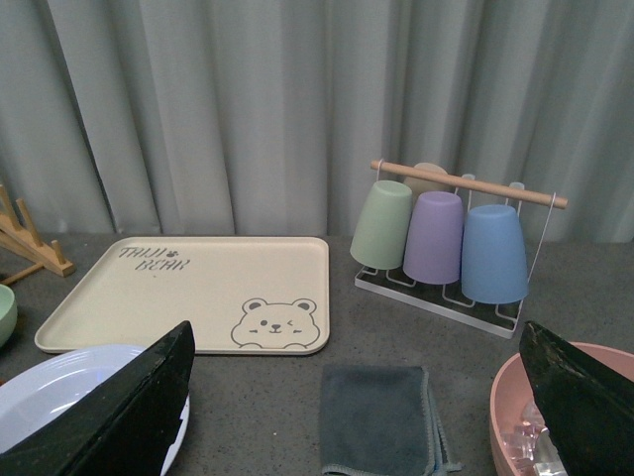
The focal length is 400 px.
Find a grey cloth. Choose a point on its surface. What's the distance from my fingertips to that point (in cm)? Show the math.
Where the fingertips would meet: pixel (348, 331), depth ≈ 10.0 cm
Grey cloth: pixel (380, 417), depth ≈ 40.2 cm
Ahead = object depth − fingertip depth = 40.2 − 10.0 = 30.2 cm
Right of the fingertips ≈ 5.7 cm
Down from the fingertips ≈ 15.6 cm
Distance = √(ahead² + right² + down²) = √(30.2² + 5.7² + 15.6²) = 34.5 cm
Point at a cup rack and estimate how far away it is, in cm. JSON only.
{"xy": [436, 304], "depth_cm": 55.4}
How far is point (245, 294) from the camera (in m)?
0.595
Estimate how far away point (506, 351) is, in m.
0.492
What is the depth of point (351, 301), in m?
0.579
